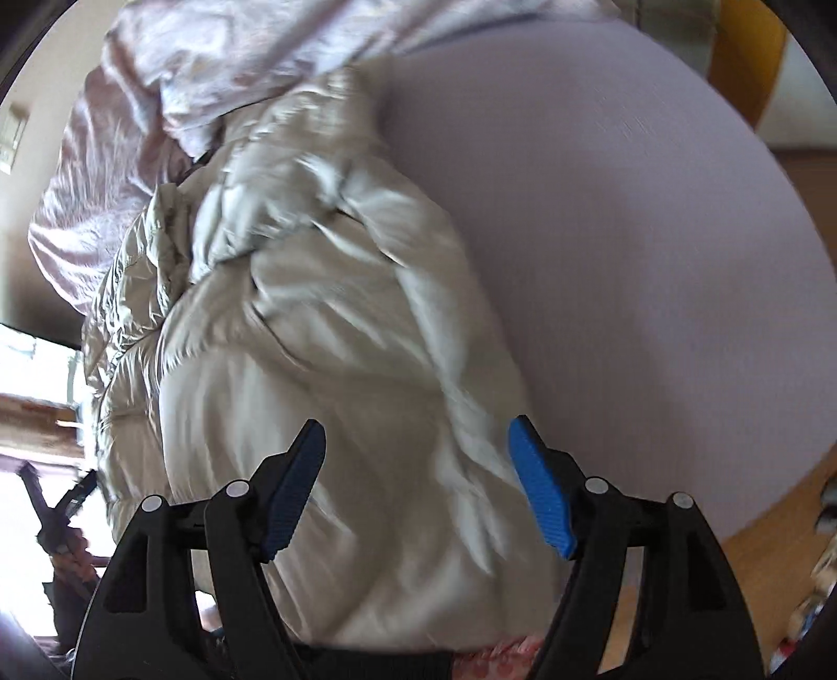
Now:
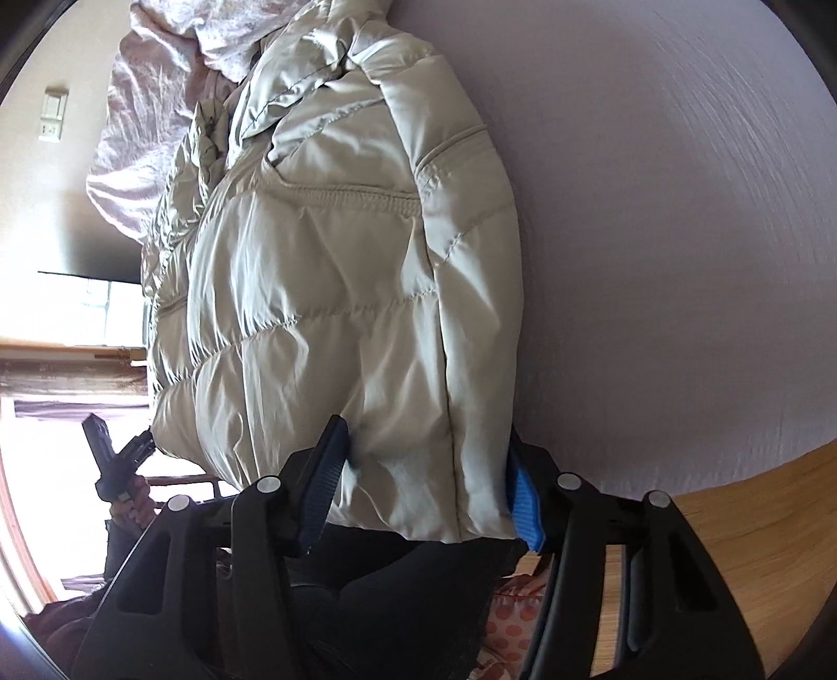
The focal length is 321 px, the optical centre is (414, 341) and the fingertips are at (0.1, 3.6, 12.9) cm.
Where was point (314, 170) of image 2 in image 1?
[327, 353]
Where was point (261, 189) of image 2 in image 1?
[256, 352]
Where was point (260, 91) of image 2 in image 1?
[239, 213]
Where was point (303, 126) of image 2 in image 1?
[301, 287]
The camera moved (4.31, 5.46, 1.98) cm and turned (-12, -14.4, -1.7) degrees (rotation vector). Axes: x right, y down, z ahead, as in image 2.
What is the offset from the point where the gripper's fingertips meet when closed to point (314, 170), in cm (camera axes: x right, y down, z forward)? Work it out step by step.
In image 1: (327, 353)
Lens distortion: too large to triangulate
Estimated depth ≈ 13.2 cm
Right of the camera ≈ -4.8 cm
Down from the camera ≈ -8.2 cm
Offset = (right, down, depth) - fingertips = (-4.8, -8.2, 13.2) - (0.1, 3.6, 12.9) = (-4.9, -11.8, 0.3) cm
Is that point where the fingertips would close? no
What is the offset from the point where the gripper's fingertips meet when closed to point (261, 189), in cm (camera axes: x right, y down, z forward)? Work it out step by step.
In image 1: (256, 352)
Lens distortion: too large to triangulate
Estimated depth ≈ 14.6 cm
Right of the camera ≈ -8.3 cm
Down from the camera ≈ -8.3 cm
Offset = (right, down, depth) - fingertips = (-8.3, -8.3, 14.6) - (0.1, 3.6, 12.9) = (-8.4, -11.9, 1.7) cm
Is that point where the fingertips would close? no
